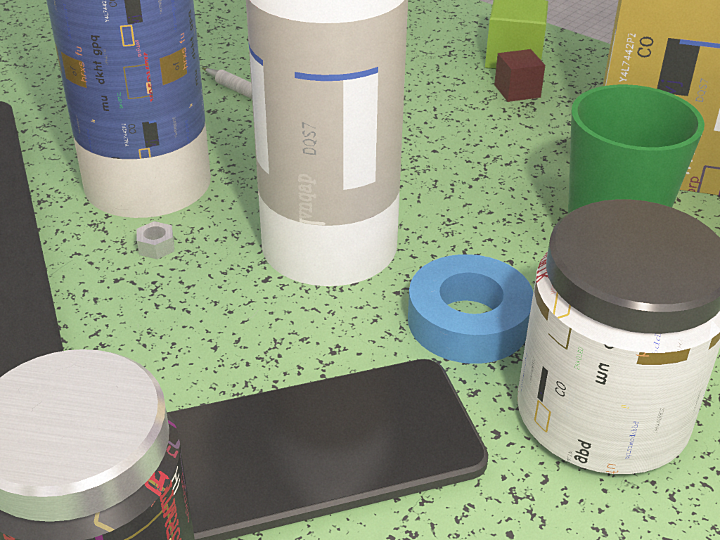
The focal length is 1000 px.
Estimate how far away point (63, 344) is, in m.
0.493
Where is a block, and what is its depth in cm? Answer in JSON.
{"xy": [516, 28], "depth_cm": 70.0}
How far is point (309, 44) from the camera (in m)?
0.443
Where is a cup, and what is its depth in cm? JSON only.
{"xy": [631, 126], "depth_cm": 53.5}
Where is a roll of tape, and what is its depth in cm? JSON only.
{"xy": [465, 329], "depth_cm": 47.6}
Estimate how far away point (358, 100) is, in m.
0.464
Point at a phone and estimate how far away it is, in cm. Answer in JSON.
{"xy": [324, 448], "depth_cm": 43.2}
